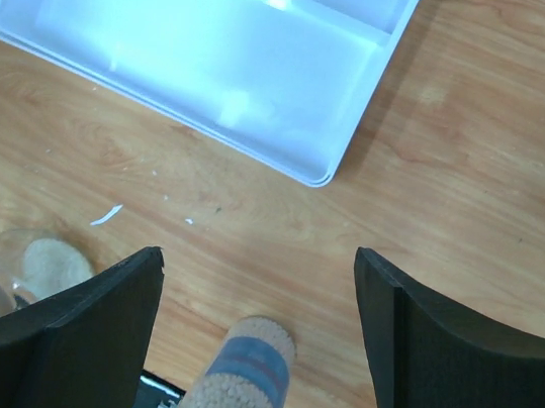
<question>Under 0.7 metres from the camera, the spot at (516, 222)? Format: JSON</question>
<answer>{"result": true}</answer>
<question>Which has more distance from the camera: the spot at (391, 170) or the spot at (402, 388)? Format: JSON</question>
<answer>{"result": "spot at (391, 170)"}</answer>
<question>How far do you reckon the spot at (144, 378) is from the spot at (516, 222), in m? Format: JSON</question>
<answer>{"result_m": 0.320}</answer>
